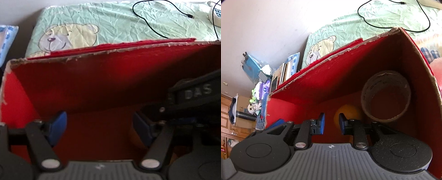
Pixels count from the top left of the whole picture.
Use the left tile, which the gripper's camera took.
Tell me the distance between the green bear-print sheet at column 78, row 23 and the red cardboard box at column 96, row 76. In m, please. 0.296 m
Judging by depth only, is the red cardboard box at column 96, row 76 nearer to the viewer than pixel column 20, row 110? no
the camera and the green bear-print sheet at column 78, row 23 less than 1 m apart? yes
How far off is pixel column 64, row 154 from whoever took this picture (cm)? 23.8 cm
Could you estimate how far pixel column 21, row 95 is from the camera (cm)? 19.3 cm
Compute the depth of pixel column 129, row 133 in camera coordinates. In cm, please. 25.4 cm
